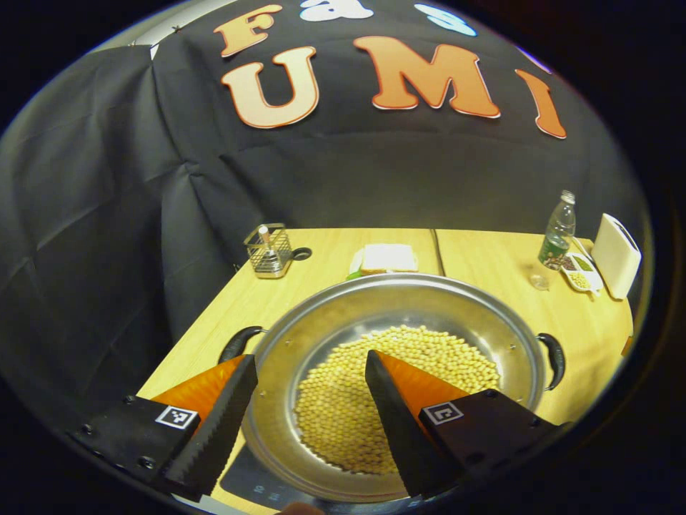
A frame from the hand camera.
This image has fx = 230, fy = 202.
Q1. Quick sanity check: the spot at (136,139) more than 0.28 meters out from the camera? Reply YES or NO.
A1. YES

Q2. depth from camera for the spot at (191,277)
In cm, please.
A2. 97.0 centimeters or so.

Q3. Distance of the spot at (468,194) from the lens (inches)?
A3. I'd estimate 24.0 inches.

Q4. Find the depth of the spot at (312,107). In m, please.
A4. Close to 0.513 meters.

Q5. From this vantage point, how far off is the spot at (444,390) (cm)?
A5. It's roughly 8.5 centimeters from the lens.

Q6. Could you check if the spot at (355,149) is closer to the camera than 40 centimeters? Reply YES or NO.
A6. NO

